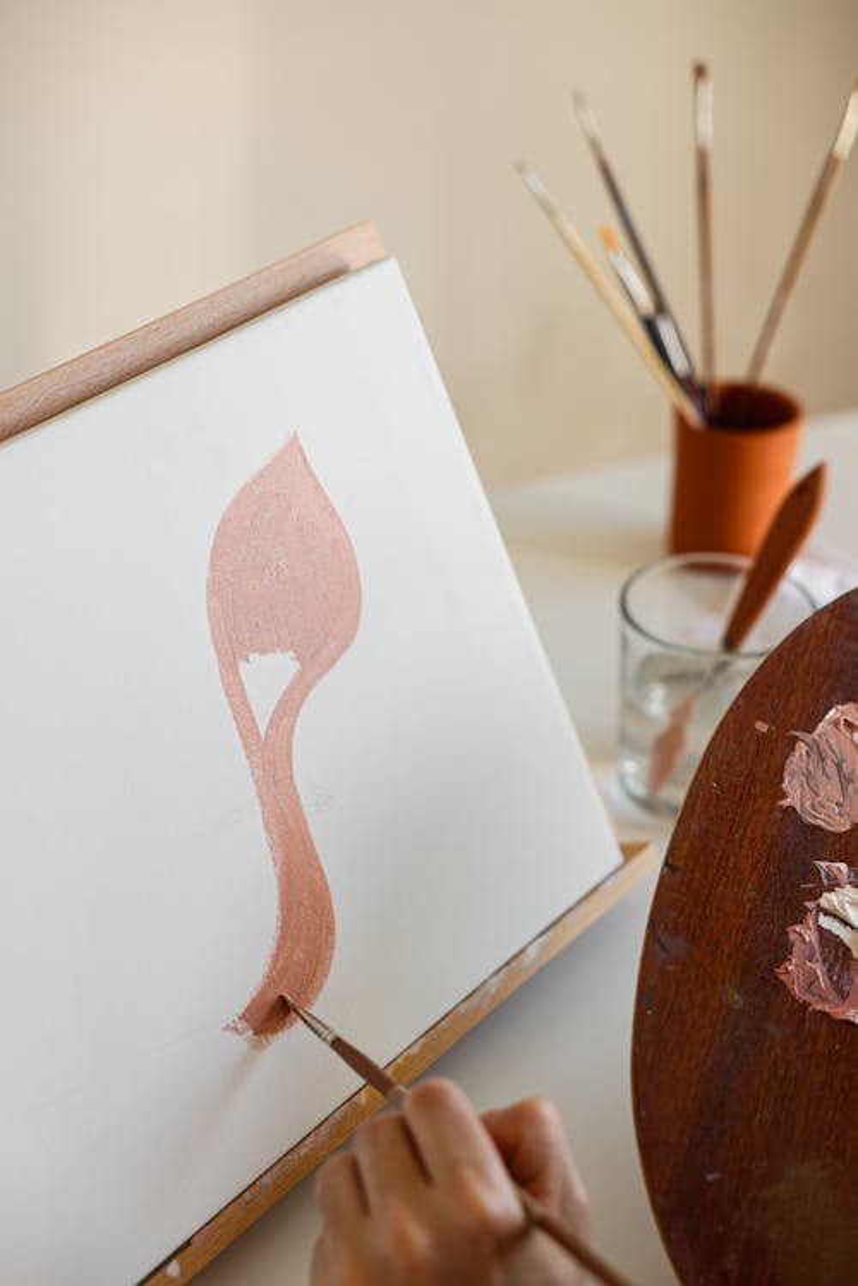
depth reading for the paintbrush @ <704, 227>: 4 feet
